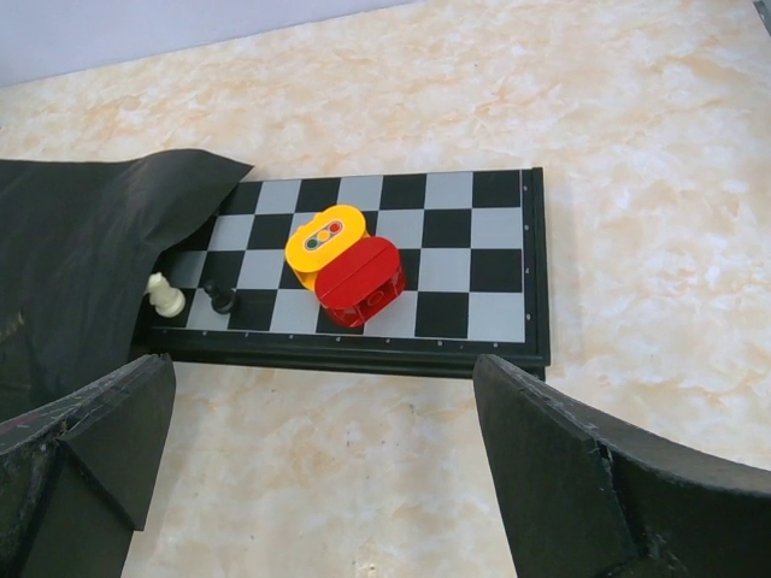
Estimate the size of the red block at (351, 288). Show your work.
Actual span ≈ 6.3 cm
Endpoints: (326, 309), (398, 251)
Span in pixels = √((398 - 326)² + (309 - 251)²) = 92 px
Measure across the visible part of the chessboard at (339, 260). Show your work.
Actual span ≈ 16.1 cm
Endpoints: (336, 177), (343, 370)
Span in pixels = √((343 - 336)² + (370 - 177)²) = 193 px
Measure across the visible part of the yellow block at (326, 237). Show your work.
Actual span ≈ 6.3 cm
Endpoints: (294, 270), (356, 209)
Span in pixels = √((356 - 294)² + (270 - 209)²) = 87 px
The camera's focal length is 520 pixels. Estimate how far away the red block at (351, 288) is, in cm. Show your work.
Depth = focal length × actual span / span in pixels = 520 × 6.3 / 92 = 35.6 cm
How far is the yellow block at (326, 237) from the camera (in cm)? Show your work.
Depth = focal length × actual span / span in pixels = 520 × 6.3 / 87 = 37.7 cm
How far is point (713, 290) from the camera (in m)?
0.360
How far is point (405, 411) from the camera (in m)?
0.375
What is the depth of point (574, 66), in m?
0.481
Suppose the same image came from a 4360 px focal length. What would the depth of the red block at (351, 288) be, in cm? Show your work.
Depth = focal length × actual span / span in pixels = 4360 × 6.3 / 92 = 298.6 cm
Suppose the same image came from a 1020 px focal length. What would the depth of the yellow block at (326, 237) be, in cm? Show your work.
Depth = focal length × actual span / span in pixels = 1020 × 6.3 / 87 = 73.9 cm
